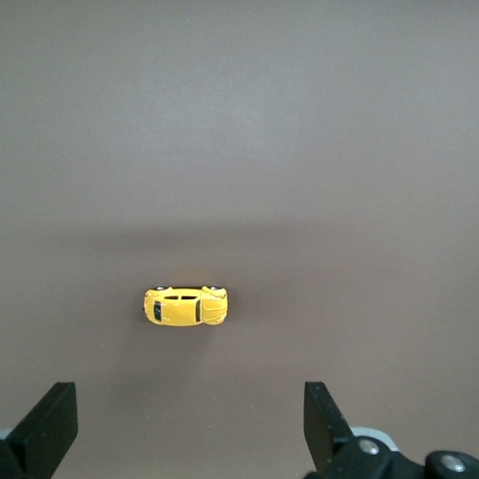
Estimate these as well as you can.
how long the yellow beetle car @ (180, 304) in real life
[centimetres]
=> Estimated 10.4 cm.
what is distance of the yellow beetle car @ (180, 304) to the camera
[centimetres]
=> Looks like 46.9 cm.
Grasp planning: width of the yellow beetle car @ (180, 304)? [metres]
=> Maybe 0.049 m.
